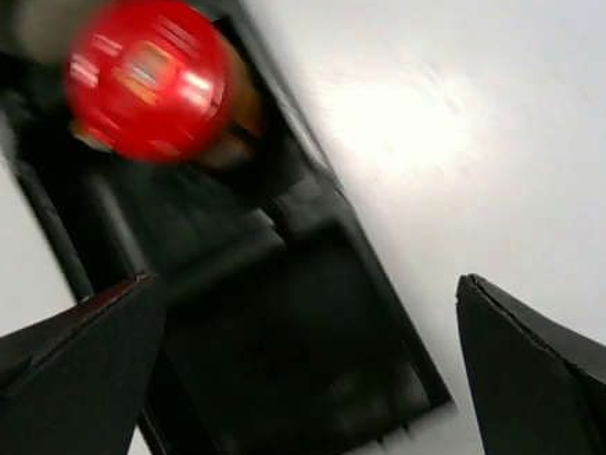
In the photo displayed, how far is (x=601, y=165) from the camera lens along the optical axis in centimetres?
32.2

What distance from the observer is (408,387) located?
0.333 metres

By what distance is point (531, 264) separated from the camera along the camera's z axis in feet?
1.076

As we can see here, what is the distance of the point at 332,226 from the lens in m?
0.270

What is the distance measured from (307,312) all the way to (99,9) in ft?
0.701

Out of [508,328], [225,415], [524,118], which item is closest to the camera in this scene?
[508,328]

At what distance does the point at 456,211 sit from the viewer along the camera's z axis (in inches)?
13.20

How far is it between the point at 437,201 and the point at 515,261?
6.0 centimetres

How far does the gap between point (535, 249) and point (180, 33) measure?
240 mm

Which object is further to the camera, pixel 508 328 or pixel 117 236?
pixel 117 236

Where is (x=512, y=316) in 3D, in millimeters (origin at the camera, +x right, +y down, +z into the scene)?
(42, 18, 107)

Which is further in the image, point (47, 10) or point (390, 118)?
point (390, 118)

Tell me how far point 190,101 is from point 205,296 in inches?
5.83

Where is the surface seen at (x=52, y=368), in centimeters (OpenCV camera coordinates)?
(-4.2, 2.4, 9.3)

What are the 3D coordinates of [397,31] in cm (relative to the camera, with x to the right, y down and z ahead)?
(6.0, -12.4, 34.1)

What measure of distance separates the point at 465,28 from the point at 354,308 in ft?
0.621

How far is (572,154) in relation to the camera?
0.325 m

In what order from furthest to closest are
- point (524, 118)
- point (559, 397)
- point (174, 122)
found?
1. point (524, 118)
2. point (174, 122)
3. point (559, 397)

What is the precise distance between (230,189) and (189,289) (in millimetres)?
91

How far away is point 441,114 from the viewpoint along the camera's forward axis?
0.337 meters

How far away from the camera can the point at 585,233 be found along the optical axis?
1.060 feet

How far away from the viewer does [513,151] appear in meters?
0.330

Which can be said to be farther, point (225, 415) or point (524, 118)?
point (225, 415)
